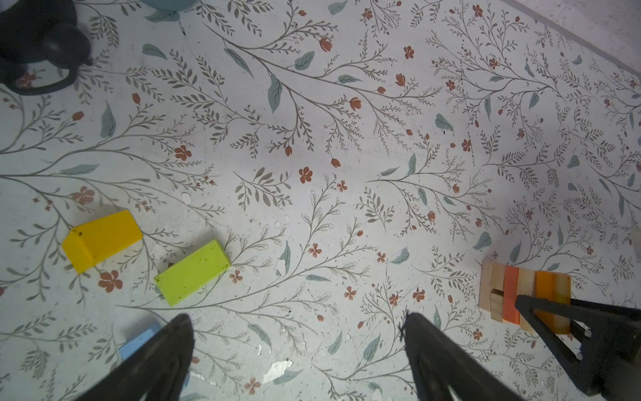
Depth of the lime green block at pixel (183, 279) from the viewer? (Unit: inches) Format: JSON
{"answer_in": 8.1}

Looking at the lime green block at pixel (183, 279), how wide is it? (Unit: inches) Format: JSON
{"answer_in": 1.1}

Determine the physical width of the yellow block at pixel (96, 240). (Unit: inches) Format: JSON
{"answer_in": 1.2}

